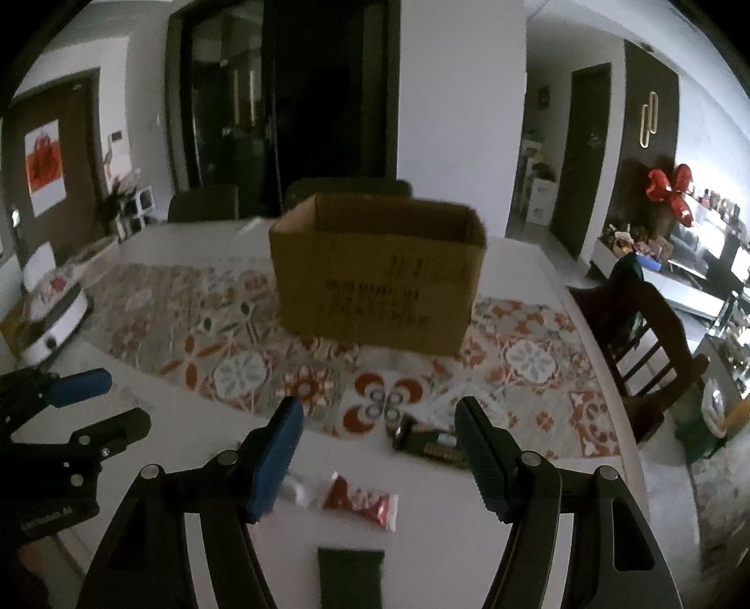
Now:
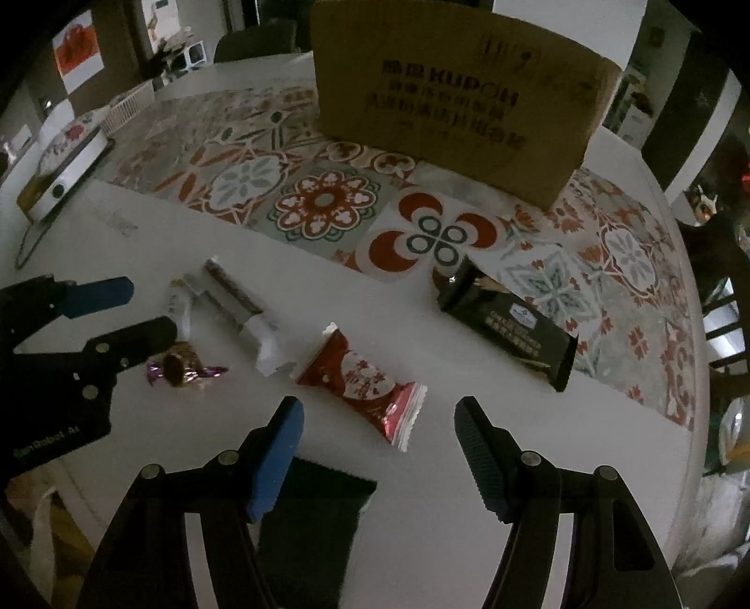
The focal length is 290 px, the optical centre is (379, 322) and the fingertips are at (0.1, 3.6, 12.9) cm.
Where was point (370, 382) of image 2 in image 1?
[365, 499]
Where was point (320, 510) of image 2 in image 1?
[353, 576]
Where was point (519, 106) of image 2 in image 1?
[421, 298]
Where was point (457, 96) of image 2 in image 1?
[379, 300]
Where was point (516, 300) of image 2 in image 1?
[441, 432]
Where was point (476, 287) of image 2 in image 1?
[414, 431]
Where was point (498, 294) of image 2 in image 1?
[427, 432]
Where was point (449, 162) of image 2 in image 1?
[382, 341]
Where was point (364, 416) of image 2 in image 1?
[367, 518]
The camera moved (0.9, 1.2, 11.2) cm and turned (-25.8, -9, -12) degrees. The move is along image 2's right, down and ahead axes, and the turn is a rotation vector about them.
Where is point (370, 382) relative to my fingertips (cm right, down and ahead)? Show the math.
Match in image 1: (365, 499)
Lens distortion: too large to triangulate
Depth ≈ 12.8 cm
Right of the camera = (x − centre x) × depth ÷ focal length = (370 − 379) × 12.8 ÷ 290 = -0.4 cm
Down from the camera = (y − centre y) × depth ÷ focal length = (382 − 322) × 12.8 ÷ 290 = 2.6 cm
Offset = (right, down, depth) − fingertips = (-0.4, 2.6, 12.8) − (0.1, 3.6, 12.9) = (-0.5, -1.0, -0.1) cm
Would the fingertips close on that exact spot? yes
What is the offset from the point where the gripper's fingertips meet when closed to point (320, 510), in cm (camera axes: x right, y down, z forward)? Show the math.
Match in image 1: (353, 576)
Lens distortion: too large to triangulate
Depth ≈ 11.0 cm
Right of the camera ≈ -2.7 cm
Down from the camera ≈ 8.6 cm
Offset = (right, down, depth) − fingertips = (-2.7, 8.6, 11.0) − (0.1, 3.6, 12.9) = (-2.8, 5.0, -1.9) cm
Would the fingertips close on that exact spot? no
